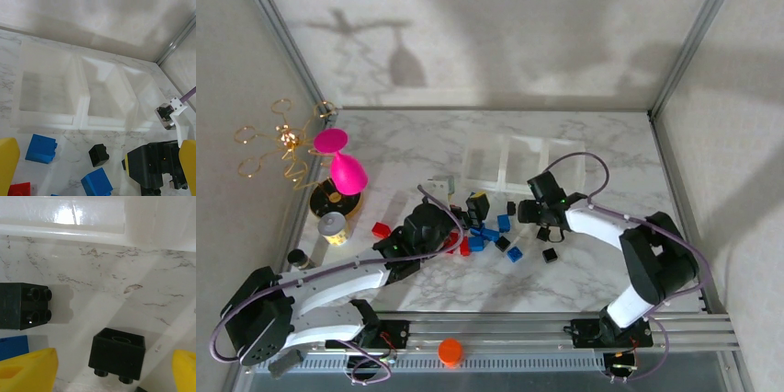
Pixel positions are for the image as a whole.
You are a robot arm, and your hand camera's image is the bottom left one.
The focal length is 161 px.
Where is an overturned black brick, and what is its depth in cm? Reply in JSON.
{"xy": [117, 353], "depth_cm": 9.0}
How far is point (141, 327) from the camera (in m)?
0.12
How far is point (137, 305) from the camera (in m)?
0.12
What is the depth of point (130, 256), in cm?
12.4
